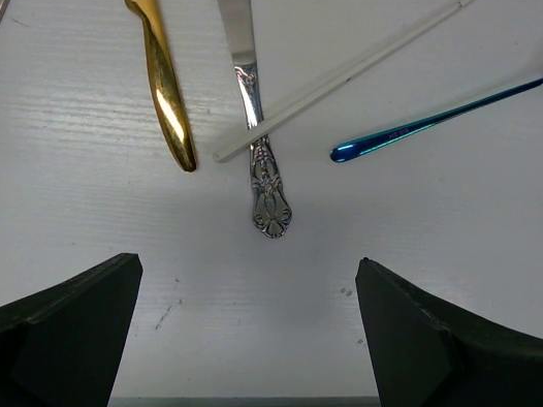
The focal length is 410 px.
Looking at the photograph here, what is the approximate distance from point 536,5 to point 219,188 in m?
0.239

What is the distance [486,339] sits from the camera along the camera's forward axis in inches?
2.91

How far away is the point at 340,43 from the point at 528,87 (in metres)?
0.131

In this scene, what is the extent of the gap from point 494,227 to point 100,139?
0.277m

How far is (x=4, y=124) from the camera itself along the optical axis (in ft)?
0.801

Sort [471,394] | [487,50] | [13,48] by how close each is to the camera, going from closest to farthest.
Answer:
[471,394] → [13,48] → [487,50]

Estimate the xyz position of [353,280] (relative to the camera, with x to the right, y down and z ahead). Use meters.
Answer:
(0.058, 0.055, 0.287)

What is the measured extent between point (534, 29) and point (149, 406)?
370mm

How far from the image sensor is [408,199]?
28.2cm

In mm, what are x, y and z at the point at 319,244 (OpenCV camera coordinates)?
(33, 28, 280)

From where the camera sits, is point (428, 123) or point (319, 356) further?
point (319, 356)

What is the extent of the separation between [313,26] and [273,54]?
30 mm

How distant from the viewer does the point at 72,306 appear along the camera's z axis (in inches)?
3.79

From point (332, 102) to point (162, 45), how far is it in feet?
0.364

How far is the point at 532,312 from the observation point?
30.7 centimetres

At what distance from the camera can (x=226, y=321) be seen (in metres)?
0.280

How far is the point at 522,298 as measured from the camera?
30.4cm

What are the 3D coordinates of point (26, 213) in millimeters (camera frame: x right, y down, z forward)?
(-157, 6, 253)

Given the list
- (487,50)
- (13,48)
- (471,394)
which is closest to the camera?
(471,394)

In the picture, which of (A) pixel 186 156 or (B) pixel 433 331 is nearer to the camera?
(B) pixel 433 331

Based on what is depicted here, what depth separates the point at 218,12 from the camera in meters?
0.249

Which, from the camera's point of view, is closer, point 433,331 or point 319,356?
point 433,331

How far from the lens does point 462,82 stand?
0.274 meters
